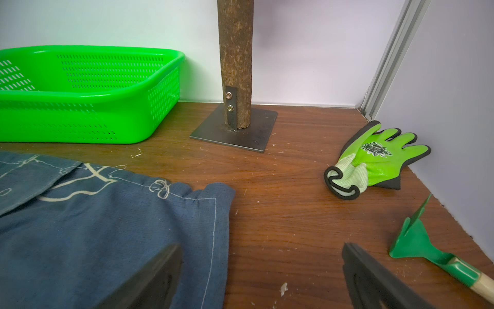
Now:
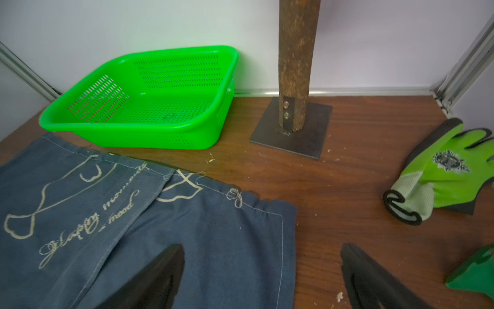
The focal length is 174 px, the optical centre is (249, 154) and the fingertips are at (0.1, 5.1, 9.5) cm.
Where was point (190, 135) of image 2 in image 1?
[111, 118]
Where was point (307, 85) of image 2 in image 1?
[249, 76]
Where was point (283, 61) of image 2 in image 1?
[223, 46]
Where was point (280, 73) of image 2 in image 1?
[221, 60]
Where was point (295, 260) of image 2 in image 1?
[228, 250]
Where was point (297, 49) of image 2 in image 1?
[235, 32]
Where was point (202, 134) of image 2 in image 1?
[129, 120]
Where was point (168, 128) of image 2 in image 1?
[76, 97]
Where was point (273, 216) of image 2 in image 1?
[206, 201]
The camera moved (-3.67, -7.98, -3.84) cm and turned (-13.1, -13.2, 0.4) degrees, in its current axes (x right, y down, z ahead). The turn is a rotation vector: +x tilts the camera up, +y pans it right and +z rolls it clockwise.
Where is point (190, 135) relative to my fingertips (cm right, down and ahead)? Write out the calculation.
Same point in image 1: (111, 118)
Lens distortion: small
Without the rotation = (111, 118) rotated by (13.1, 13.2, -0.4) degrees = (160, 83)
Parallax in y = 83 - 135 = -52 px
Pixels from centre = 83 - 154 = -71 px
Depth = (focal length · move down - pixels from centre · move ahead) / parallax = (174 · (-7.98) - (-71) · (-3.84)) / (-52) = (-1388.52 - 272.64) / (-52) = -1661.16 / (-52) = 31.9 cm
Right of the camera ≈ -10.7 cm
Down from the camera ≈ -3.2 cm
Offset = (right, down, depth) - fingertips = (-10.7, -3.2, 31.9) - (0.1, 5.1, 9.5) = (-10.8, -8.3, 22.4) cm
Between the fingers? no
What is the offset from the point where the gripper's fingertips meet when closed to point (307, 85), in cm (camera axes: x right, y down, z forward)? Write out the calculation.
Same point in image 1: (249, 76)
Lens distortion: small
Without the rotation = (249, 76) rotated by (13.1, 13.2, -0.4) degrees = (292, 18)
Parallax in y = 18 - 85 = -67 px
Pixels from centre = 18 - 154 = -136 px
Depth = (focal length · move down - pixels from centre · move ahead) / parallax = (174 · (-7.98) - (-136) · (-3.84)) / (-67) = (-1388.52 - 522.24) / (-67) = -1910.76 / (-67) = 28.5 cm
Right of the camera ≈ 9.6 cm
Down from the camera ≈ -10.6 cm
Offset = (right, down, depth) - fingertips = (9.6, -10.6, 28.5) - (0.1, 5.1, 9.5) = (9.5, -15.7, 19.0) cm
Between the fingers? no
